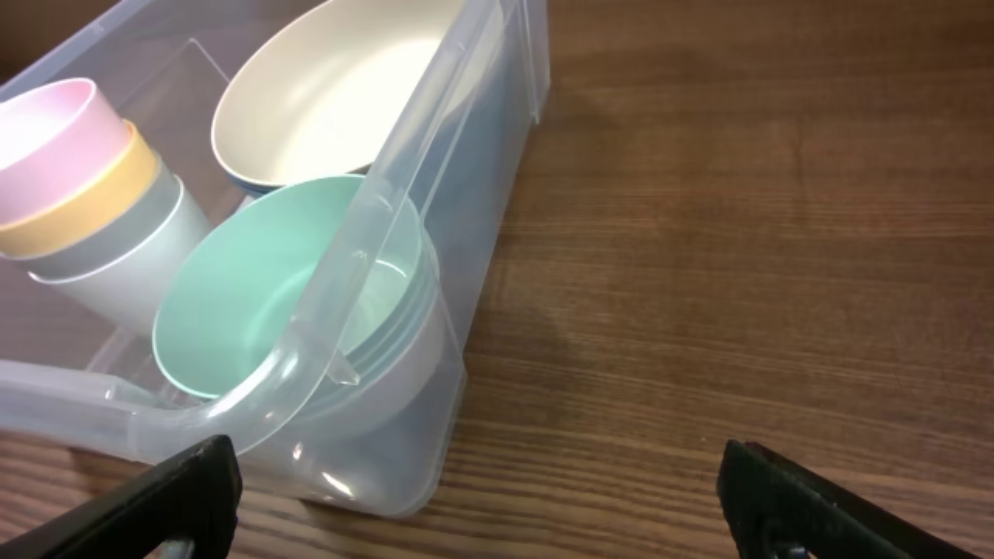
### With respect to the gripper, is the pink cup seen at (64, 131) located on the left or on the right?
left

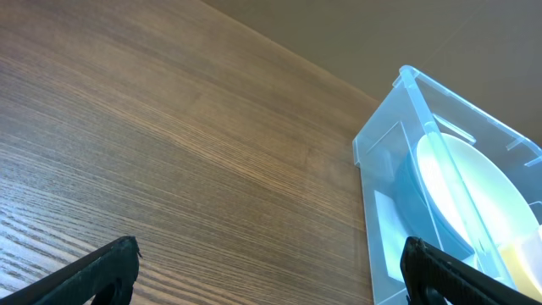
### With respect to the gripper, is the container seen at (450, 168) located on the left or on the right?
right

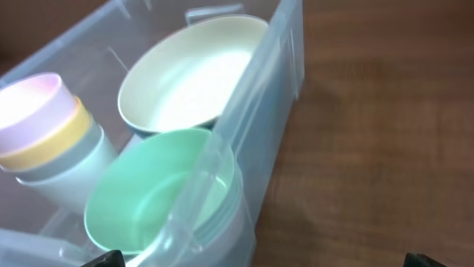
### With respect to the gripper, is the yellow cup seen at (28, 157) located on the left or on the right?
left

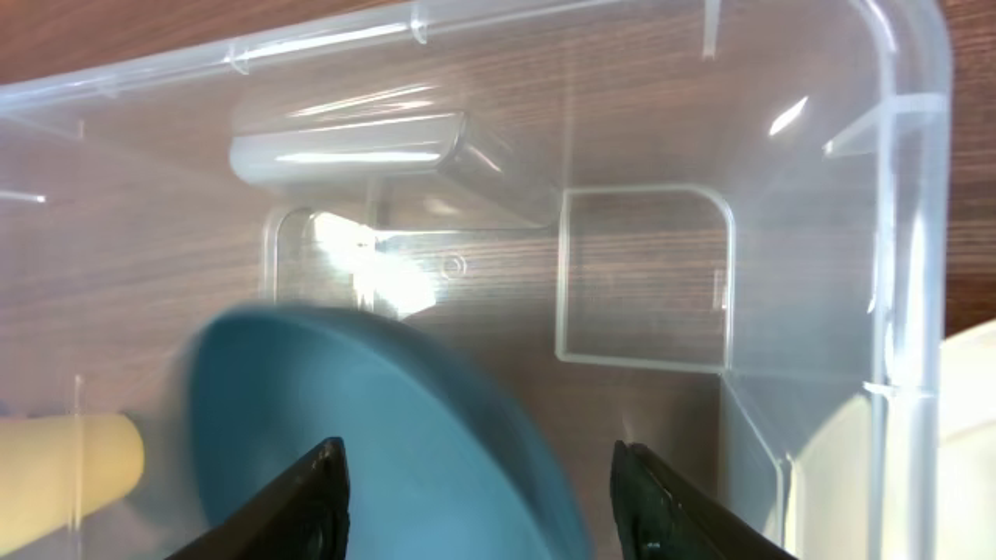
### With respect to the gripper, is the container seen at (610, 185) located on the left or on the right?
right

